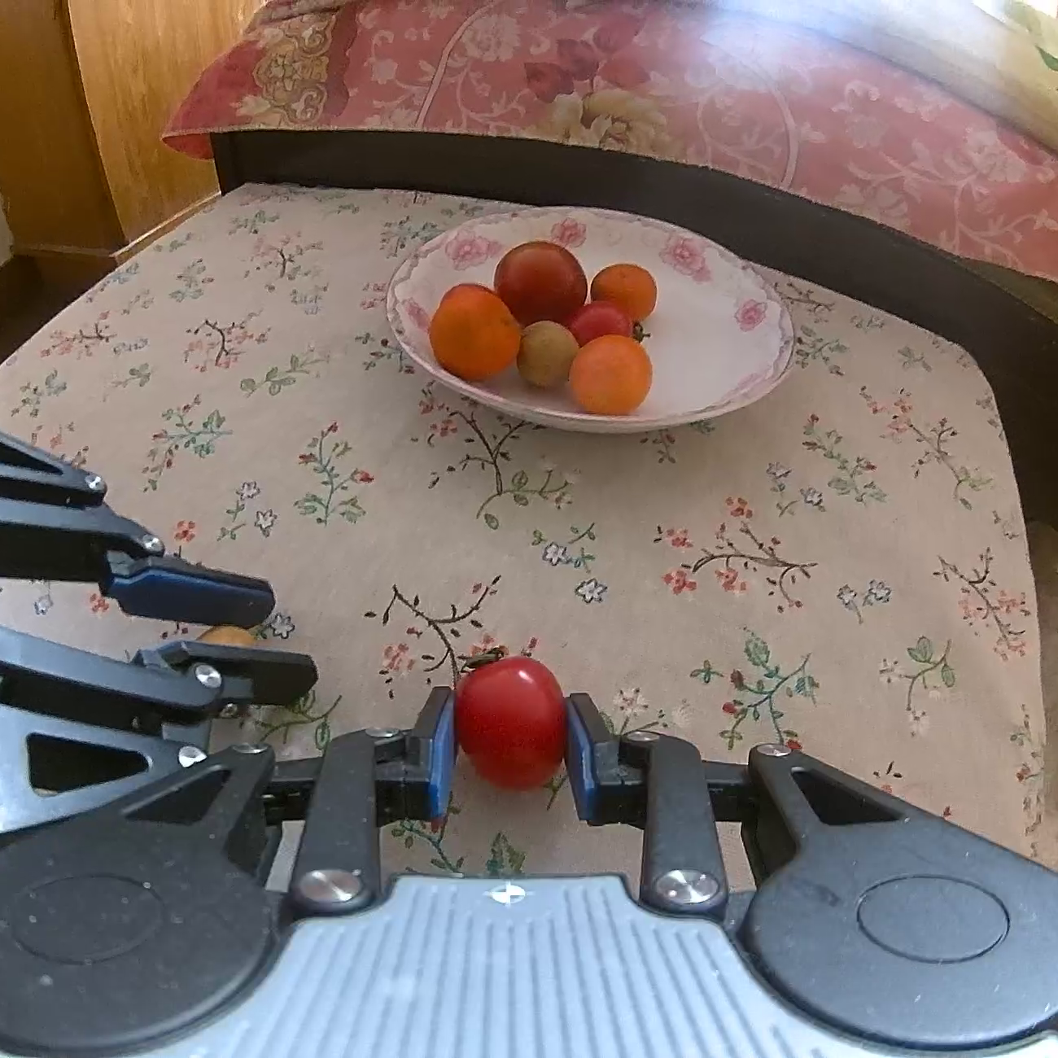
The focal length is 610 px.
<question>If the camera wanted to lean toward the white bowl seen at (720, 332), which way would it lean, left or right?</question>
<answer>right</answer>
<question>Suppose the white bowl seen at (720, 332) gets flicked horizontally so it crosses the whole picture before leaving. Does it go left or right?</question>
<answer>left</answer>
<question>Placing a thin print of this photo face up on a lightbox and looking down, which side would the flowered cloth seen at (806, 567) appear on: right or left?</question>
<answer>right</answer>
